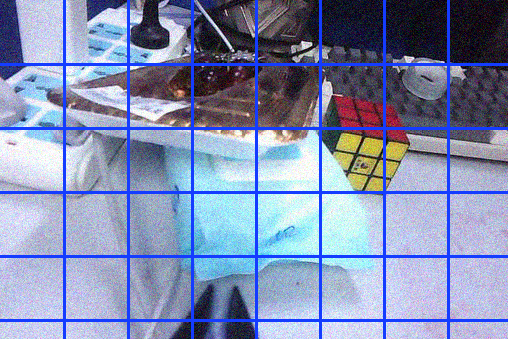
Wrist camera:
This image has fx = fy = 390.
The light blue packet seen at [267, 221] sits 5.3 in from the gripper's fingertips.
